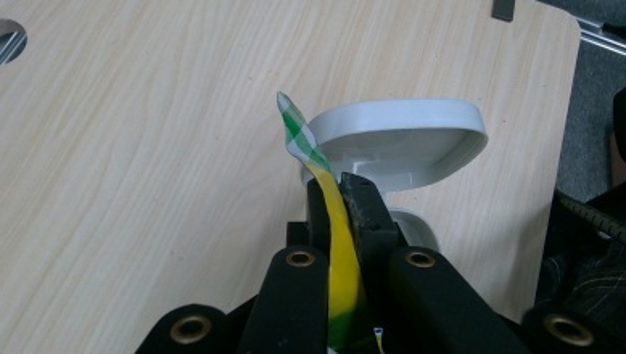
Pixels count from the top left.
Question: Let me know whether pixel (177, 201) is farther from the camera than 40cm.
A: Yes
B: No
Answer: B

Question: i need the depth for the white plastic bowl near (404, 139)
A: 6.3cm
B: 28.4cm
C: 13.4cm
D: 60.1cm
Answer: C

Question: What's nearer the camera in this picture, pixel (498, 69) or pixel (60, 142)?
A: pixel (498, 69)
B: pixel (60, 142)
Answer: B

Question: I need to know which is nearer the camera, pixel (308, 140) or pixel (435, 87).
A: pixel (308, 140)
B: pixel (435, 87)
Answer: A

Question: How far into the scene is pixel (195, 251), counting from the camera?
A: 200.5cm
B: 53.4cm
C: 27.6cm
D: 103.5cm
Answer: C

Question: How far from the camera would you say pixel (510, 232) is?
A: 30.0cm
B: 42.9cm
Answer: A

